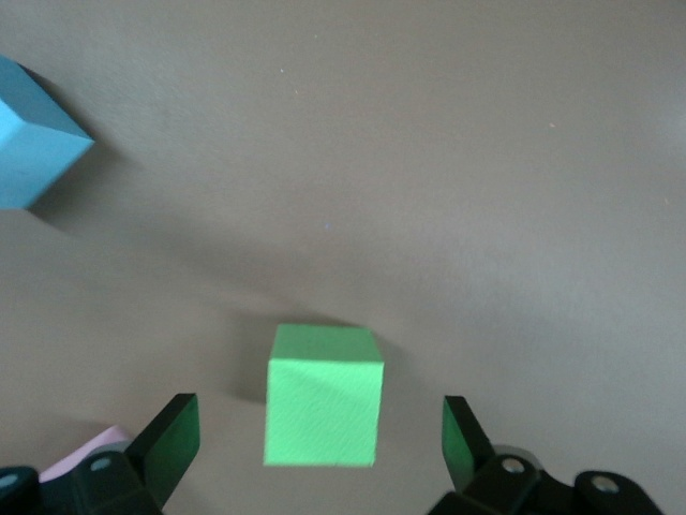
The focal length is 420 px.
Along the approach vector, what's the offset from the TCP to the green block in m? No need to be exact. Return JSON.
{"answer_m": 0.05}
